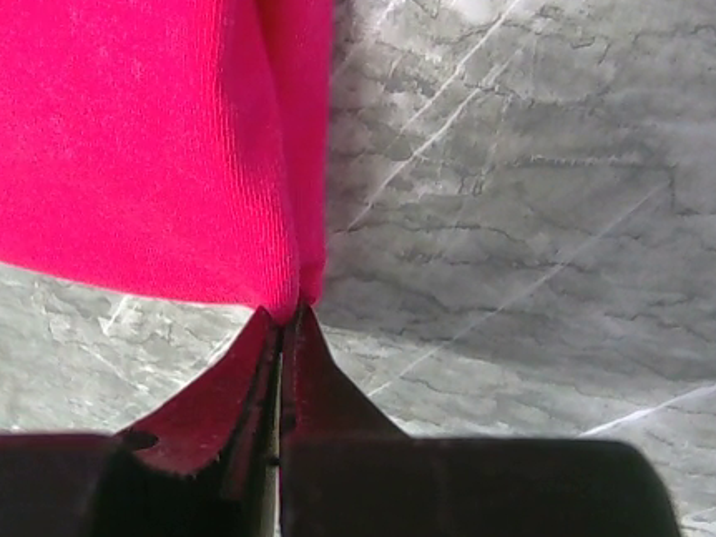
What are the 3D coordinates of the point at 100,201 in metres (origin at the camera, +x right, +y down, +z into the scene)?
(-0.056, -0.015, 0.139)

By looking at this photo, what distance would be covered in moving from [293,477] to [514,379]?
12.2 centimetres

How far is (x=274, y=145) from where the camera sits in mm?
115

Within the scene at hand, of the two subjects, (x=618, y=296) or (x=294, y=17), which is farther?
(x=618, y=296)

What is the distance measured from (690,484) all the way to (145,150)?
0.457 feet

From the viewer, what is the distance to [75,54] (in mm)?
116

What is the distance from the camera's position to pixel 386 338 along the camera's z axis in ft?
0.497

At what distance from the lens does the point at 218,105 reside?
0.111 m

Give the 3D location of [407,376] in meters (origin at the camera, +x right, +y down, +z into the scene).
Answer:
(0.012, 0.026, 0.158)

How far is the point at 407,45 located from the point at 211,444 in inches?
2.62

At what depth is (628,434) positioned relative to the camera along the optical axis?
149 mm

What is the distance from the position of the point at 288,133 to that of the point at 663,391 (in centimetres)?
9.1

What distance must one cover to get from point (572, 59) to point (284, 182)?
5.3cm

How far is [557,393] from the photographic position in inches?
5.78

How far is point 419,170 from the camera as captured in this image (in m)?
0.118

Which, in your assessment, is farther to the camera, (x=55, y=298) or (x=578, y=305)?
(x=55, y=298)

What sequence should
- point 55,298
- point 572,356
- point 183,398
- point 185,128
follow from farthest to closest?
point 55,298 > point 572,356 > point 185,128 > point 183,398

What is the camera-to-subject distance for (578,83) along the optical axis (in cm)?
9.9

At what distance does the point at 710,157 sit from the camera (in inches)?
3.97

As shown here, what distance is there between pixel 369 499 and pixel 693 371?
11.7cm

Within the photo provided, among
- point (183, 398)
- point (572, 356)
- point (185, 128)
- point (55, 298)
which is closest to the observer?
point (183, 398)

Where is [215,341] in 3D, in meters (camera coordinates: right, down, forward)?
(-0.038, 0.019, 0.174)

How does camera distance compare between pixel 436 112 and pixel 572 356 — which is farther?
pixel 572 356
